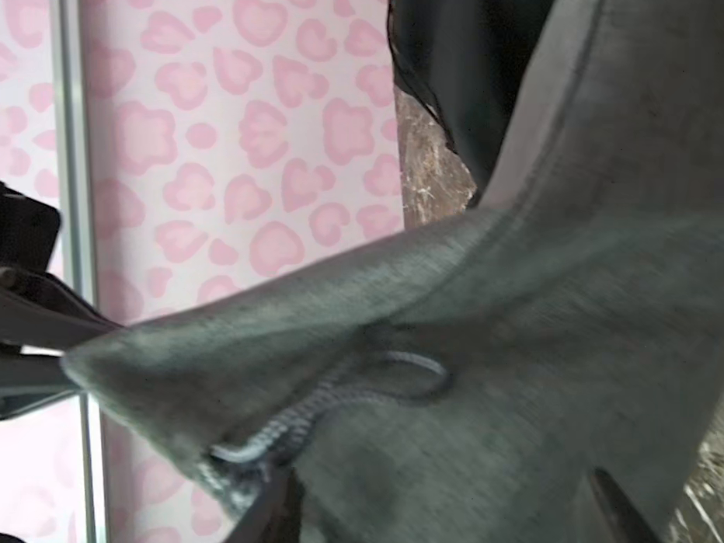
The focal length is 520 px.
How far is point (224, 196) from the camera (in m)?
0.70
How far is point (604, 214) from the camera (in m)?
0.12
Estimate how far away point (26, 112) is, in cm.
63.1
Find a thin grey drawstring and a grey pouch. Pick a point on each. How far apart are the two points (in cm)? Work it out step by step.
Thin grey drawstring: pixel (277, 443), depth: about 12.0 cm
Grey pouch: pixel (583, 298), depth: about 12.6 cm
Difference across the image: about 7.8 cm
Depth difference = 12.6 - 12.0 = 0.6 cm
Distance = sqrt(difference across the image^2 + depth difference^2) = sqrt(7.8^2 + 0.6^2) = 7.8 cm
